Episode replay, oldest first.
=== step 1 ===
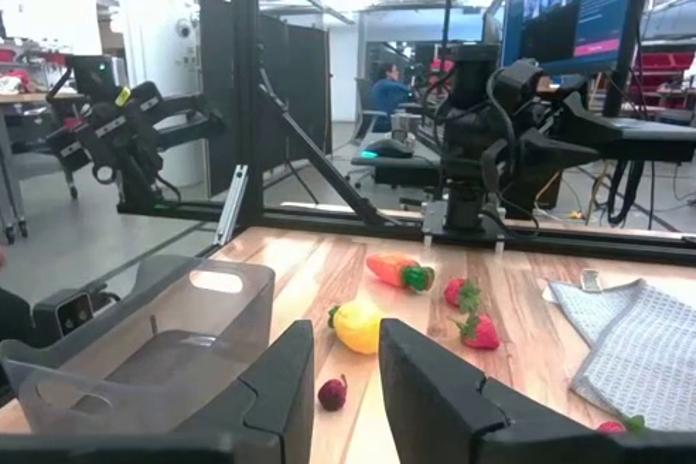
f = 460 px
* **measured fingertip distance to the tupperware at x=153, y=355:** 37 centimetres
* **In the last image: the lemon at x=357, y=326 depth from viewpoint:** 42 centimetres
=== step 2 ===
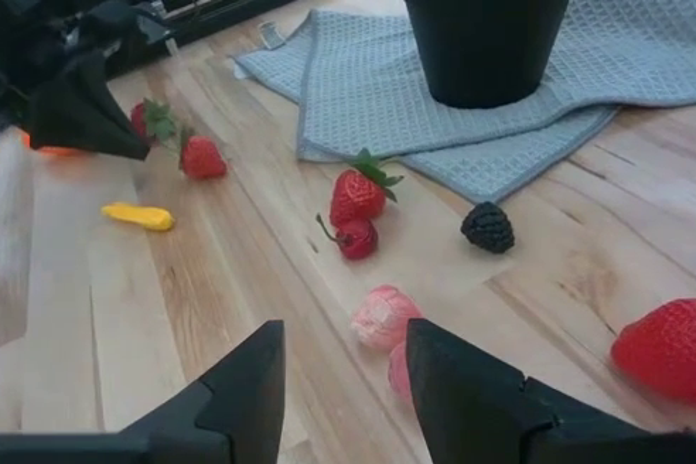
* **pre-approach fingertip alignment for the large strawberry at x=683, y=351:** right 12 centimetres, down 3 centimetres
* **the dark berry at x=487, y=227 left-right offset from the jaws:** right 8 centimetres
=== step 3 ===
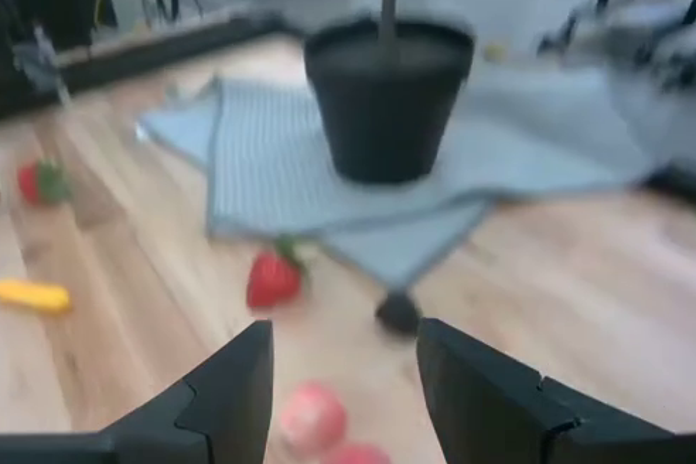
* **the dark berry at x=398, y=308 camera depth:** 25 centimetres
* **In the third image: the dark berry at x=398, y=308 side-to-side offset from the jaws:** right 4 centimetres
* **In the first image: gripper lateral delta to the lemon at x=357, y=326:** right 4 centimetres
